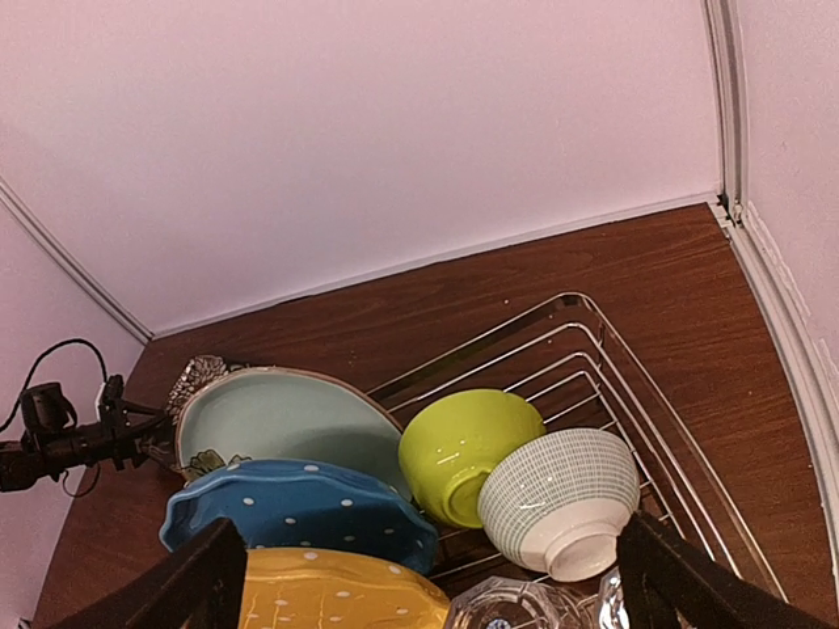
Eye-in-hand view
fingertip-nearest of the orange dotted plate @ <340, 592>, the white bowl @ <564, 498>: the orange dotted plate
the dish rack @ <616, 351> from gripper fingertips: 352 mm
the pale teal plate @ <282, 419> horizontal side vs hand: left
remaining stroke from fingertips to the pale teal plate @ <282, 419>: 190 mm
the yellow-green bowl @ <466, 446> axial distance ahead of gripper: 154 mm
measured fingertip distance to the blue dotted plate @ <295, 511>: 202 mm
